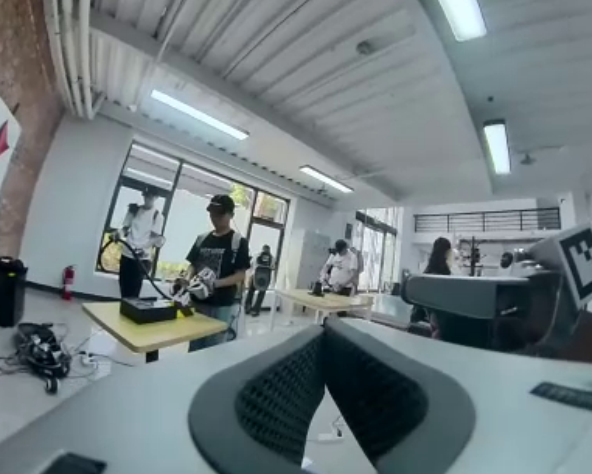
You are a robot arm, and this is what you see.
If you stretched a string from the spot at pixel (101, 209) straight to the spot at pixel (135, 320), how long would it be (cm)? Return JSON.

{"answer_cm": 292.4}

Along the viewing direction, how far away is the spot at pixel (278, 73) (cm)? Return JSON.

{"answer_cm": 193.0}

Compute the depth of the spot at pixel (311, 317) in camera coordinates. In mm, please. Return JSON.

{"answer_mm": 4697}

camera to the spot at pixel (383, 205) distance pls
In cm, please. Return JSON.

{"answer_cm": 447.9}

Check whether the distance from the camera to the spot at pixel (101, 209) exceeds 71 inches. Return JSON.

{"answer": true}

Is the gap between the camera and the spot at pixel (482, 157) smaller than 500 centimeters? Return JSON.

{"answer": true}

